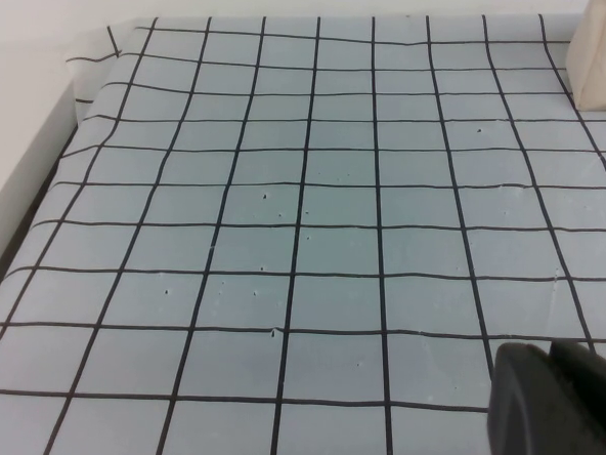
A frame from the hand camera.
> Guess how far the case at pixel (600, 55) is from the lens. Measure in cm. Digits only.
55.2
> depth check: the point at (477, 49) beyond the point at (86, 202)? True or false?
True
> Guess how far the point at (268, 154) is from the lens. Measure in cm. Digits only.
54.9
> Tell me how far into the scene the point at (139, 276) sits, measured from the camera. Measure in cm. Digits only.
43.9
